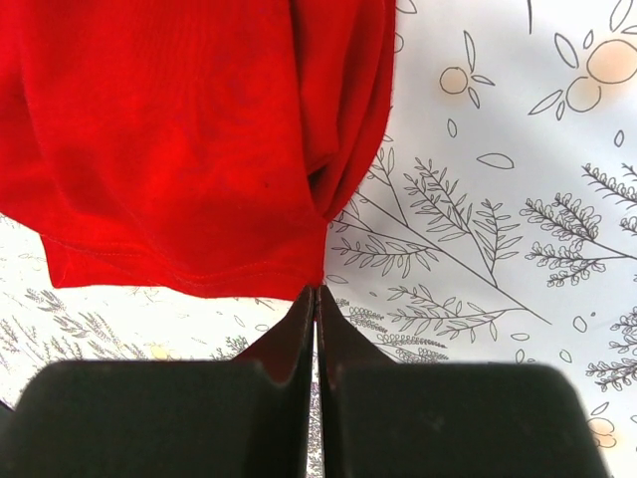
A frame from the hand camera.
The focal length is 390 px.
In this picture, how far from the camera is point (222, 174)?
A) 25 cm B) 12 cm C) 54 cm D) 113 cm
B
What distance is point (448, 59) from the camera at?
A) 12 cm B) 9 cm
A
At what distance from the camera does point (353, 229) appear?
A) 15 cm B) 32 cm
A
